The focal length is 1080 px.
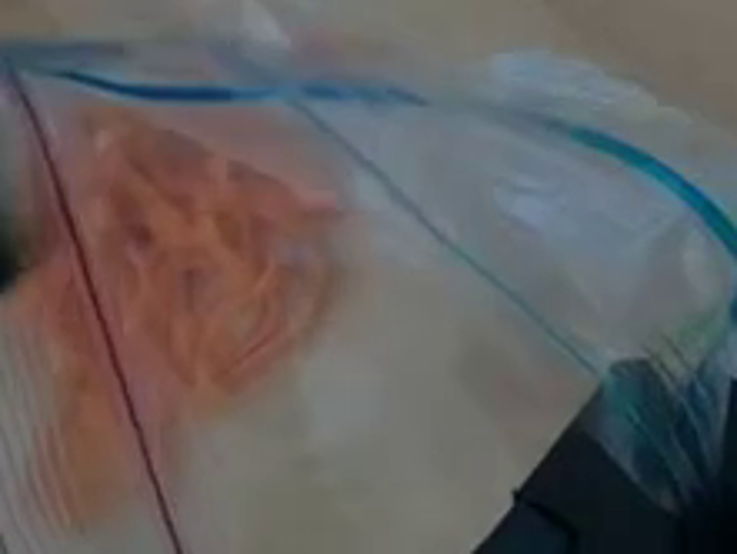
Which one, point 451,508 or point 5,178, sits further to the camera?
point 5,178

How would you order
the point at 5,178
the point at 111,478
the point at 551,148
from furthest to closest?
the point at 5,178
the point at 111,478
the point at 551,148

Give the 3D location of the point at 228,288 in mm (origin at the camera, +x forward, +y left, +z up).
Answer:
(337, 40, -3)

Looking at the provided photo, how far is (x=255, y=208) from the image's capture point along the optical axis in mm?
336

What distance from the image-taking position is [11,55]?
405 millimetres

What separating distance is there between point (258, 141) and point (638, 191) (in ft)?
0.408

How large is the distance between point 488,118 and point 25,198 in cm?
17.0

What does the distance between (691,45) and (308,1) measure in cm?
12.5

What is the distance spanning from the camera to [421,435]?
30.2 cm

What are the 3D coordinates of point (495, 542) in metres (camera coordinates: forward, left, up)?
(0.069, -0.008, -0.017)

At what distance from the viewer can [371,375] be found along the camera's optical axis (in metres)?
0.312

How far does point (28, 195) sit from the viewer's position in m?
0.384

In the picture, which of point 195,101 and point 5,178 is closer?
point 195,101

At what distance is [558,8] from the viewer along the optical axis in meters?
0.296

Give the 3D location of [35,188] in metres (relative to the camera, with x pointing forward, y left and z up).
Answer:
(0.383, 0.108, 0.030)

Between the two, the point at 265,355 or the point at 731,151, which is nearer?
the point at 731,151

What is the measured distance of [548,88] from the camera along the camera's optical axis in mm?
291

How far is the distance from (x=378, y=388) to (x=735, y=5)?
0.143 meters

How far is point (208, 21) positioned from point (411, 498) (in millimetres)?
168

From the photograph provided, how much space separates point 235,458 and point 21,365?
9.2 centimetres

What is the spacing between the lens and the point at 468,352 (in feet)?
0.975

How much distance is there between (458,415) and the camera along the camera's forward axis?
0.296 meters

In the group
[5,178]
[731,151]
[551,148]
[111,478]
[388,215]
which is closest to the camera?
[731,151]
